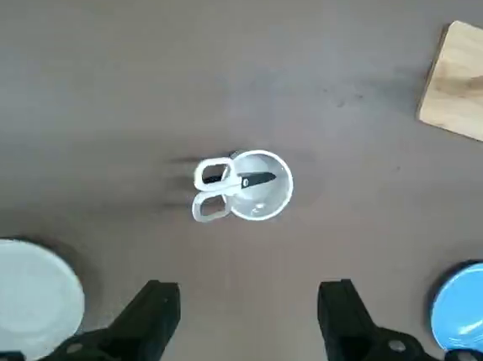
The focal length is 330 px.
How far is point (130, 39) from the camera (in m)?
0.450
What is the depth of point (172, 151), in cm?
48.9
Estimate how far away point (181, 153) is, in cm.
49.2
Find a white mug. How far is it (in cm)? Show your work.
Location: (257, 202)
Edge pixels: (241, 151), (243, 218)
Size in pixels = √((243 - 241)² + (218 - 151)²) = 67 px
Real size ≈ 9.1 cm
Depth = focal length · real size / size in pixels = 330 · 9.1 / 67 = 44.8 cm
